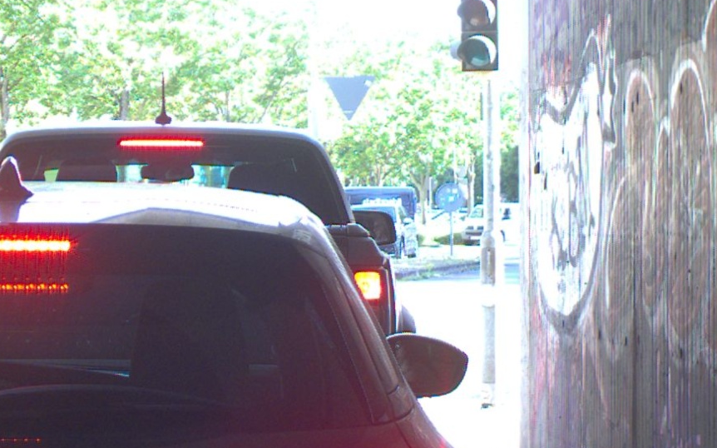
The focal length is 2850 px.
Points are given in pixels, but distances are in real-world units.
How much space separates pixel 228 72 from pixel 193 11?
1942 millimetres

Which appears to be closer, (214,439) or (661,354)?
(214,439)

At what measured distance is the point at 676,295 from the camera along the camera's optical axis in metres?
11.6

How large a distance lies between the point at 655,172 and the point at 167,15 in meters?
66.0

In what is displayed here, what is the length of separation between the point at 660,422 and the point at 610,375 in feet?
4.75

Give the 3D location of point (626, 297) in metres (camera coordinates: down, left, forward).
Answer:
(0.33, -1.20, 12.82)

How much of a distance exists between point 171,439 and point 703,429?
670 centimetres

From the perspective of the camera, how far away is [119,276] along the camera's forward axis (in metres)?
4.75

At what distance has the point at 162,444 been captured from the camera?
174 inches

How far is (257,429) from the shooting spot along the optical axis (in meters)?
4.53

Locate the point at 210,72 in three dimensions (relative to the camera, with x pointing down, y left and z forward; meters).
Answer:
(-4.08, 4.04, 77.74)

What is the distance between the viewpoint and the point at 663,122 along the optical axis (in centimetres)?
1184

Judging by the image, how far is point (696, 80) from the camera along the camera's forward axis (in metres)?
11.1

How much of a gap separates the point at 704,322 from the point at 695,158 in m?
0.64

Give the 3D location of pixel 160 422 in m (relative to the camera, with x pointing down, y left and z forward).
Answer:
(0.31, 0.31, 4.43)

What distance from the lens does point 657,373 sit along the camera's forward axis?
39.4ft

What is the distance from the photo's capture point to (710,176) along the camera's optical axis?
35.6ft

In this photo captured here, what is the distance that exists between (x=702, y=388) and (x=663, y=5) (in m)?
1.73

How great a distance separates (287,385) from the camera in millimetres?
4757
